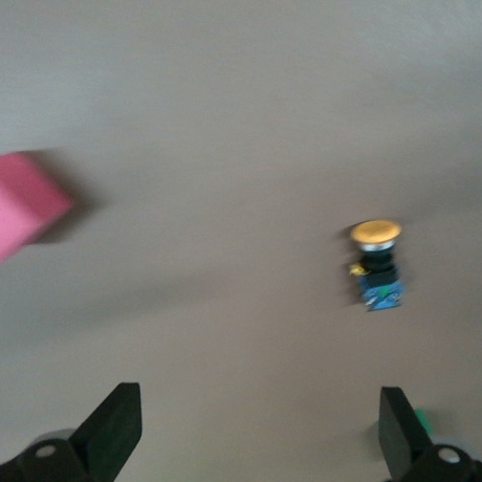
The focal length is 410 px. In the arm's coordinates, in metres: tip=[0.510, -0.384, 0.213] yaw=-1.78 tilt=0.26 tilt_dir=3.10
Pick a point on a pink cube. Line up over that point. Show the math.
Pink cube: pixel (2, 201)
Going straight down, the gripper lands at: (262, 240)
Error right in the image ≈ -0.186 m
Error up in the image ≈ 0.057 m
Image right, in the arm's axes = (cos(yaw), sin(yaw)) = (cos(-1.78), sin(-1.78)) = (-0.208, -0.978)
Image up, in the arm's axes = (-sin(yaw), cos(yaw)) = (0.978, -0.208)
Move = error right · image right + error up · image up = -0.186 · (-0.208, -0.978) + 0.057 · (0.978, -0.208) = (0.094, 0.170) m
Goal = tip + move = (0.510, -0.384) + (0.094, 0.170) = (0.604, -0.214) m
Distance to move = √(0.094² + 0.170²) = 0.194 m
Lined up before moving (within 0.02 m)? 0.194 ≥ 0.02, so no
